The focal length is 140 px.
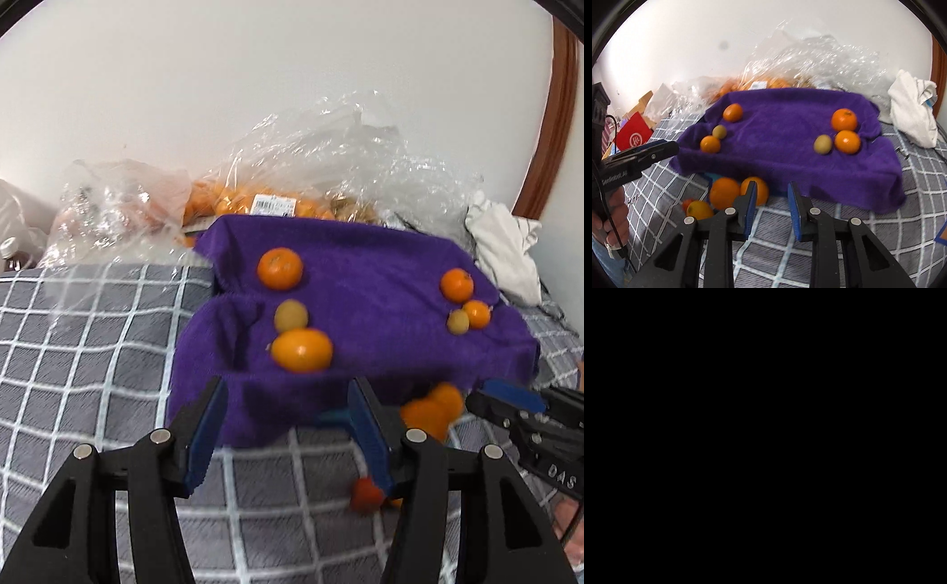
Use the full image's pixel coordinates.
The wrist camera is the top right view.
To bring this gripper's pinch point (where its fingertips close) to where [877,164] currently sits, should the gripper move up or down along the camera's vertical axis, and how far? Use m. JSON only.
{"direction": "up", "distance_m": 0.021}

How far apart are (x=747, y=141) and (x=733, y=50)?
0.382m

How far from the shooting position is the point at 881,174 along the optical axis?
0.106 meters

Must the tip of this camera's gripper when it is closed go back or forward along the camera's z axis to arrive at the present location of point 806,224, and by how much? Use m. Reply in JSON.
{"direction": "back", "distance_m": 0.059}

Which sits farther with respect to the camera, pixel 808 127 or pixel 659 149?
pixel 808 127

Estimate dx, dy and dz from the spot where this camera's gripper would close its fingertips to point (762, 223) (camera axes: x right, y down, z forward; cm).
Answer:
(-1.1, 4.2, 0.3)

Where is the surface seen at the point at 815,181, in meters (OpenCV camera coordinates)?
(0.044, 0.031, 0.131)

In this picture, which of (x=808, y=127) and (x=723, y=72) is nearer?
(x=808, y=127)

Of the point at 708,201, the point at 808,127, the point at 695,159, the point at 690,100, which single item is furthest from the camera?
the point at 690,100

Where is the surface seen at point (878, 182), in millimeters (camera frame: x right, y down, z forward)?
(107, 32, 104)

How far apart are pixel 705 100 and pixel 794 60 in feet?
0.924

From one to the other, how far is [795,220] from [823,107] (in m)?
0.241

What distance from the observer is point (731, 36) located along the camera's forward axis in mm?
335

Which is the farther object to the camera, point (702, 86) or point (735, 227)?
point (702, 86)

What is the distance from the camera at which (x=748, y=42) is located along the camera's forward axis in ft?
1.119

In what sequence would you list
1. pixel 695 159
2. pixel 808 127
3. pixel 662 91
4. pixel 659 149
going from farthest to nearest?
pixel 662 91, pixel 808 127, pixel 695 159, pixel 659 149

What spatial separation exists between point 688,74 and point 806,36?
0.534 m

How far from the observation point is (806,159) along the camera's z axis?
179mm

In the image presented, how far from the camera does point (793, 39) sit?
0.980 ft

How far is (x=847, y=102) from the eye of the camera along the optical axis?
0.235 metres

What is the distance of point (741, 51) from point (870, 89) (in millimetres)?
422

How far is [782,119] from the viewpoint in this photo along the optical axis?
0.822 ft

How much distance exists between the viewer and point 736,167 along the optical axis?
0.156 meters

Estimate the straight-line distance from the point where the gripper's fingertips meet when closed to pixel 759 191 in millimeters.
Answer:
16

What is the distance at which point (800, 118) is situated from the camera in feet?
0.801

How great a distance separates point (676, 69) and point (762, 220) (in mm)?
753

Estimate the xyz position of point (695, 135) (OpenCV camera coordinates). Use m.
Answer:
(-0.147, -0.028, 0.234)
